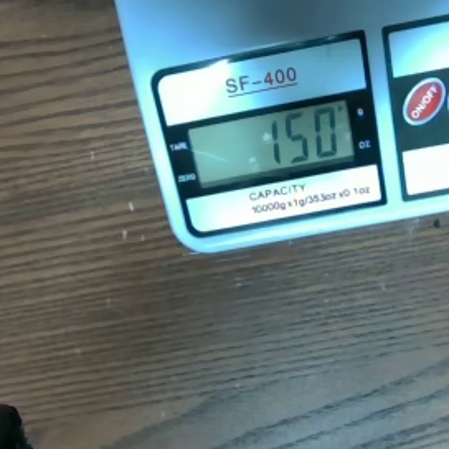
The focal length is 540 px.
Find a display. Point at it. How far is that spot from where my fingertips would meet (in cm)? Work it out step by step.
Where the fingertips would meet: pixel (286, 439), depth ≈ 9.5 cm
Display: pixel (294, 139), depth ≈ 17.5 cm
Forward = object depth − fingertip depth = 17.5 − 9.5 = 8.0 cm
Right of the fingertips ≈ 0.2 cm
Down from the fingertips ≈ -7.0 cm
Total distance = √(forward² + right² + down²) = √(8.0² + 0.2² + (-7.0)²) = 10.6 cm
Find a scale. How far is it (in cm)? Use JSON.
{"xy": [372, 91], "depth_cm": 17.1}
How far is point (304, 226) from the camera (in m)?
0.18
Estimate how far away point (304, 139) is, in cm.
17.5
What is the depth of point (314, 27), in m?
0.16
